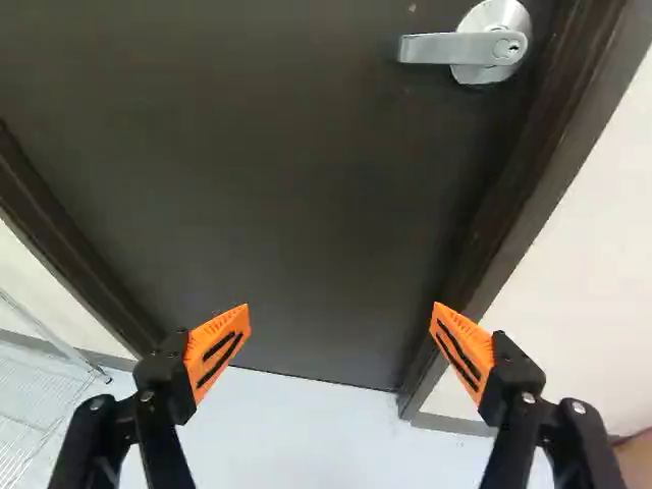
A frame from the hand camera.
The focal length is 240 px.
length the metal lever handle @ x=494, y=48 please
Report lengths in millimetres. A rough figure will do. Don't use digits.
One hundred twenty-one millimetres
